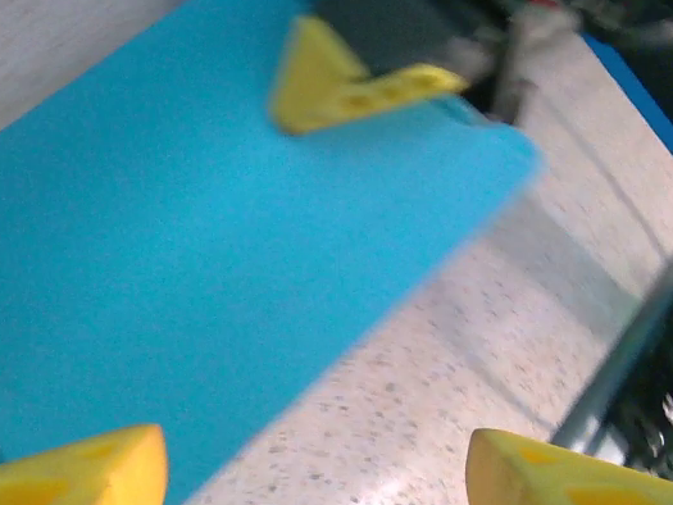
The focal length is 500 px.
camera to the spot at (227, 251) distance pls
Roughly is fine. It's roughly 17cm from the lens.
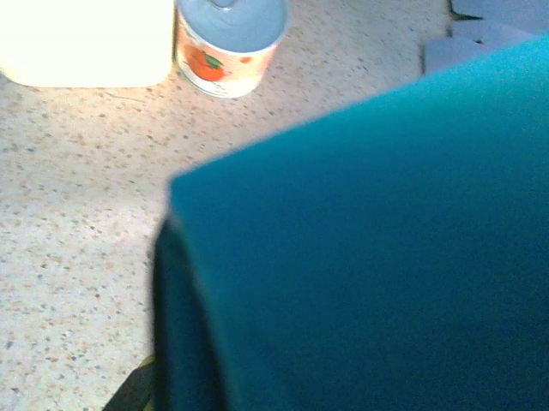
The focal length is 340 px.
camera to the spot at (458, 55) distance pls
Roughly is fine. It's roughly 33cm from the lens.
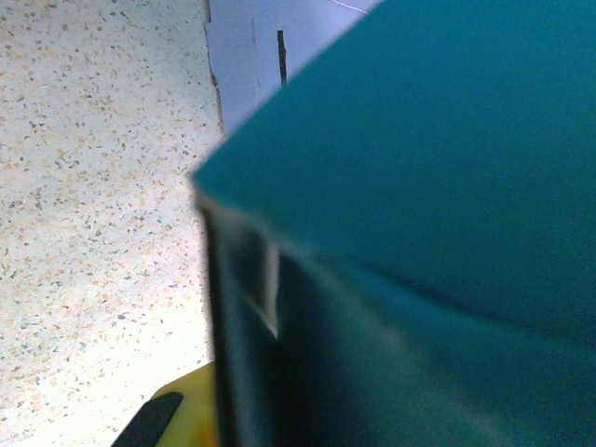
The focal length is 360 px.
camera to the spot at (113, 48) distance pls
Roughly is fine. It's roughly 23cm from the lens.
